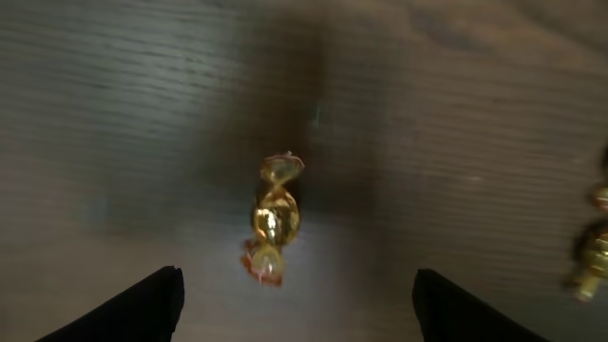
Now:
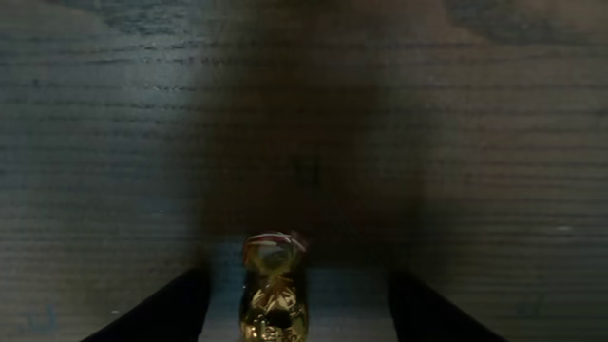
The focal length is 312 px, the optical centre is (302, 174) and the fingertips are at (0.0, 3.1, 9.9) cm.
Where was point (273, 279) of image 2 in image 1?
[278, 187]
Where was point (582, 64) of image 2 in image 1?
[490, 65]
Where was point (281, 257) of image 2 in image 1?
[287, 170]
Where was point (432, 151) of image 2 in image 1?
[392, 111]
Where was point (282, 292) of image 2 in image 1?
[284, 192]
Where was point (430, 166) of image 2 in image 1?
[390, 121]
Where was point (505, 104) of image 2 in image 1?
[441, 84]
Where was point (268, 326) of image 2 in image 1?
[273, 214]
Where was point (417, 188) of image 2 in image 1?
[380, 136]
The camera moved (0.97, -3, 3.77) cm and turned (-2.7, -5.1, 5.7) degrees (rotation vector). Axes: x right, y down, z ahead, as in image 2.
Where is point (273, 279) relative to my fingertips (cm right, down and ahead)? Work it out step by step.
Match in image 1: (278, 187)
Lens distortion: small
Corrected for the turn = (278, 187) rotated by (2.7, 5.1, -5.7) degrees = (306, 173)
Parallax in y = 173 - 279 = -106 px
Pixels from centre = 173 - 174 = -1 px
Depth = (focal length * move down - pixels from centre * move ahead) / parallax = (312 * (-3) - (-1) * 3.77) / (-106) = (-936 - (-3.77)) / (-106) = -932.23 / (-106) = 8.8 cm
Right of the camera = (x - centre x) * depth / focal length = (273 - 302) * 8.8 / 312 = -0.8 cm
Down from the camera = (y - centre y) * depth / focal length = (279 - 174) * 8.8 / 312 = 3.0 cm
From the fingertips = (right, down, depth) - fingertips = (-0.8, 3.0, 8.8) - (0.0, 3.1, 9.9) = (-0.8, -0.1, -1.1) cm
Would closing now pinch that exact spot? yes
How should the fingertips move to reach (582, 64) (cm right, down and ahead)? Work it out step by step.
Match in image 1: (490, 65)
Lens distortion: small
Corrected for the turn = (490, 65) rotated by (2.7, 5.1, -5.7) degrees = (521, 20)
Parallax in x = 521 - 582 = -61 px
Pixels from centre = 521 - 302 = 219 px
Depth = (focal length * move right - pixels from centre * move ahead) / parallax = (312 * 0.97 - 219 * 3.77) / (-61) = (302.64 - 825.63) / (-61) = -522.99 / (-61) = 8.6 cm
Right of the camera = (x - centre x) * depth / focal length = (582 - 302) * 8.6 / 312 = 7.7 cm
Down from the camera = (y - centre y) * depth / focal length = (64 - 174) * 8.6 / 312 = -3.0 cm
From the fingertips = (right, down, depth) - fingertips = (7.7, -3.0, 8.6) - (0.0, 3.1, 9.9) = (7.7, -6.1, -1.3) cm
Would closing now pinch that exact spot? no
